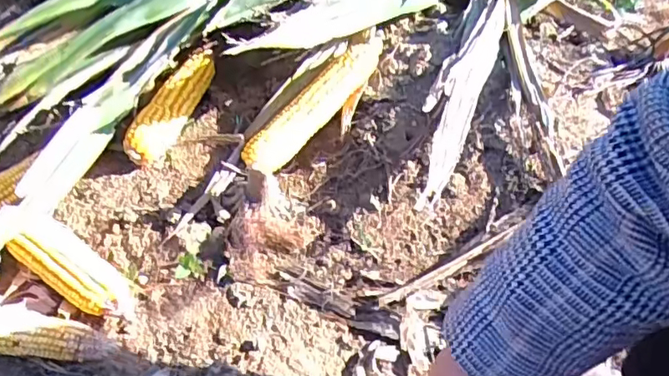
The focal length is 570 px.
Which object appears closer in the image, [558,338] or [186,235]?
[558,338]

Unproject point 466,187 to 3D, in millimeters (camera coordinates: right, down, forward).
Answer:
(159, -1, 685)

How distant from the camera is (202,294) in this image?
0.598m

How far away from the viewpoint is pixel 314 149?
2.405 ft

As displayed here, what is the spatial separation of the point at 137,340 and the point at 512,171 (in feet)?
1.541

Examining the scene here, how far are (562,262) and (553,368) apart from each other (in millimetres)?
71

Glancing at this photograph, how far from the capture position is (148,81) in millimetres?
733

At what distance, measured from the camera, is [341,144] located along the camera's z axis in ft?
2.411

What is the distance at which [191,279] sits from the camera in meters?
0.599

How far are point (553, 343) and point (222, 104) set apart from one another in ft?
1.893

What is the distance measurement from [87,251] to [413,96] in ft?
1.397

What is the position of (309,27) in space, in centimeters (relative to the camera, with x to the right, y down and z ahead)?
(-3.2, -20.9, 74.1)

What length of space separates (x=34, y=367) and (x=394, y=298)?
35.1 centimetres

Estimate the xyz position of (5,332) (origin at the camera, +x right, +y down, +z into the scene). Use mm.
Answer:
(-296, 131, 510)

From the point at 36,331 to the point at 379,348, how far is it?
0.320 metres

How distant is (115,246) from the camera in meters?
0.628

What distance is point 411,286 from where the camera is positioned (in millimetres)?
601

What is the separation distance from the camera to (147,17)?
689 millimetres

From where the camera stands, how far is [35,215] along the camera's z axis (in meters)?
0.586

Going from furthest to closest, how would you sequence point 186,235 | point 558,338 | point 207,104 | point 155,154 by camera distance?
point 207,104
point 155,154
point 186,235
point 558,338

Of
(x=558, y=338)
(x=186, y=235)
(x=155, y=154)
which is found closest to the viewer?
(x=558, y=338)

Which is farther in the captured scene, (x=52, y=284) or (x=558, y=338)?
(x=52, y=284)
